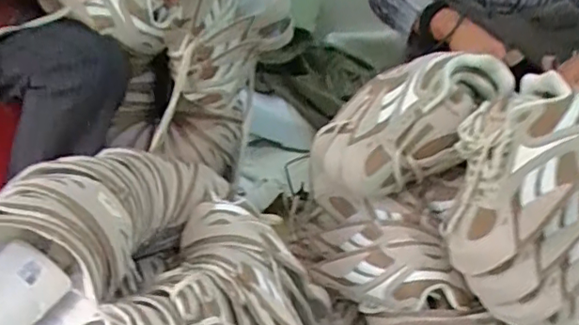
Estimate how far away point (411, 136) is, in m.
0.738
